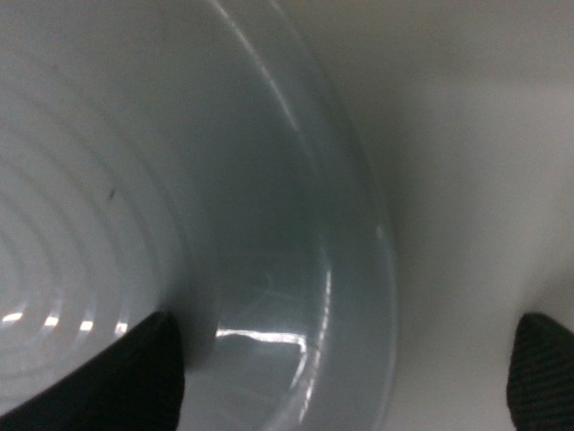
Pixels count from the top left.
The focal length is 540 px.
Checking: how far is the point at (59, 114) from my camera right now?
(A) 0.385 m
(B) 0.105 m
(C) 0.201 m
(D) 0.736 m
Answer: B
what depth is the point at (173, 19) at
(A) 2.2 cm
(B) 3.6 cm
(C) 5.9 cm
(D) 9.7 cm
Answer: D
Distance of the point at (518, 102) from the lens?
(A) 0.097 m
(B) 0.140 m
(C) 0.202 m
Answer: A
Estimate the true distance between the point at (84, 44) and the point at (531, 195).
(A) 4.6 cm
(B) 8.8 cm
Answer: B
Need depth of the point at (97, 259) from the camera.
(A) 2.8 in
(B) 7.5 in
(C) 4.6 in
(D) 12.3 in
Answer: C
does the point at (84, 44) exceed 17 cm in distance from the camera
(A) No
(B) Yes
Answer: A
